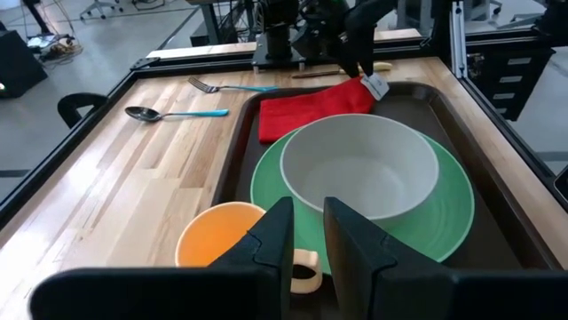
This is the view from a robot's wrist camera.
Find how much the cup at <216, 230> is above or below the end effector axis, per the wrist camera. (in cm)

9.4 cm down

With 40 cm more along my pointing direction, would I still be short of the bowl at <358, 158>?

no

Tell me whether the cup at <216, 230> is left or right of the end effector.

left

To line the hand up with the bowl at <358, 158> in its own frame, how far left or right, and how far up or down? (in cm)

8.8 cm right / 7.4 cm down

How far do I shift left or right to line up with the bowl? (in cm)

8.8 cm right

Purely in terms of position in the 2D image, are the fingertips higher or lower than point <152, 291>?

higher

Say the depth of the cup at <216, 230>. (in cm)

approximately 26.5 cm

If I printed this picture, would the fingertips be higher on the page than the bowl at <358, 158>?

no

